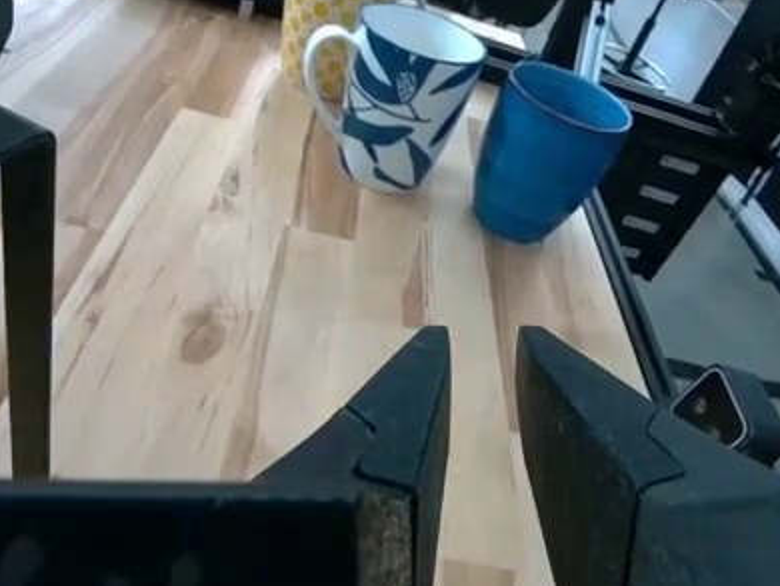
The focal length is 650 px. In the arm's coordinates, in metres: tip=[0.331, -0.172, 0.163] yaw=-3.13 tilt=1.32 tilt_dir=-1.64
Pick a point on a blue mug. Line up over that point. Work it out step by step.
Blue mug: at (559, 125)
Where the gripper would land: below the image
Error right in the image ≈ 0.089 m
Error up in the image ≈ 0.282 m
Image right, in the arm's axes = (cos(yaw), sin(yaw)) = (cos(-3.13), sin(-3.13)) = (-1.000, -0.012)
Image up, in the arm's axes = (-sin(yaw), cos(yaw)) = (0.012, -1.000)
Move = error right * image right + error up * image up = 0.089 * (-1.000, -0.012) + 0.282 * (0.012, -1.000) = (-0.086, -0.283) m
New position = tip + move = (0.331, -0.172) + (-0.086, -0.283) = (0.245, -0.455) m
Distance to move = sqrt((-0.086)^2 + (-0.283)^2) = 0.296 m
Lined up to begin with (within 0.02 m)? 0.296 >= 0.02, so no
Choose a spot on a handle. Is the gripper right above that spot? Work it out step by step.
Handle: at (333, 31)
Where the gripper would land: below the image
Error right in the image ≈ -0.055 m
Error up in the image ≈ 0.320 m
Image right, in the arm's axes = (cos(yaw), sin(yaw)) = (cos(-3.13), sin(-3.13)) = (-1.000, -0.012)
Image up, in the arm's axes = (-sin(yaw), cos(yaw)) = (0.012, -1.000)
Move = error right * image right + error up * image up = -0.055 * (-1.000, -0.012) + 0.320 * (0.012, -1.000) = (0.059, -0.319) m
New position = tip + move = (0.331, -0.172) + (0.059, -0.319) = (0.390, -0.491) m
Distance to move = sqrt(0.059^2 + (-0.319)^2) = 0.324 m
Lined up (within 0.02 m)? 0.324 >= 0.02, so no
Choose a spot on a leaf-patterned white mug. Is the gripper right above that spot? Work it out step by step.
Leaf-patterned white mug: at (417, 61)
Where the gripper would land: below the image
Error right in the image ≈ -0.003 m
Error up in the image ≈ 0.299 m
Image right, in the arm's axes = (cos(yaw), sin(yaw)) = (cos(-3.13), sin(-3.13)) = (-1.000, -0.012)
Image up, in the arm's axes = (-sin(yaw), cos(yaw)) = (0.012, -1.000)
Move = error right * image right + error up * image up = -0.003 * (-1.000, -0.012) + 0.299 * (0.012, -1.000) = (0.007, -0.299) m
New position = tip + move = (0.331, -0.172) + (0.007, -0.299) = (0.338, -0.471) m
Distance to move = sqrt(0.007^2 + (-0.299)^2) = 0.299 m
Lined up (within 0.02 m)? 0.299 >= 0.02, so no
